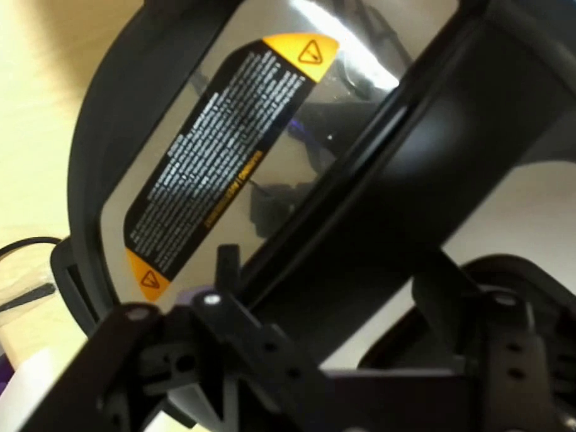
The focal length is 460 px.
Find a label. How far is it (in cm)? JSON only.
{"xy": [271, 73], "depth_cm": 18.1}
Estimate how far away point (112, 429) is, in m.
0.084
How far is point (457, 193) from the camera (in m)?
0.146
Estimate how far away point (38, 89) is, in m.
0.479
